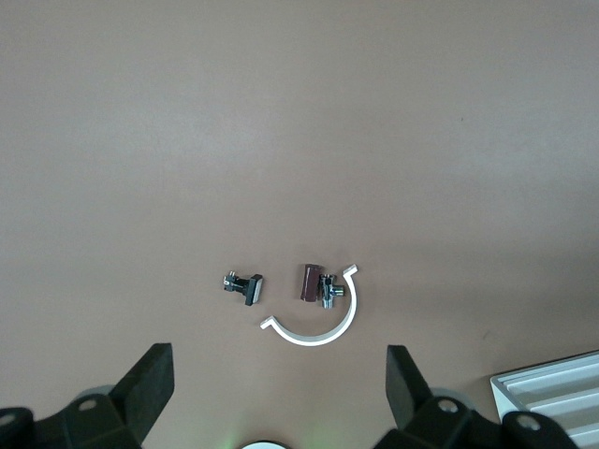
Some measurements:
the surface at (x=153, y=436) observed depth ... 69.7 cm.
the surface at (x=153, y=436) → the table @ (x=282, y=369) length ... 29.0 cm.
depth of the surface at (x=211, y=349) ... 67.0 cm.
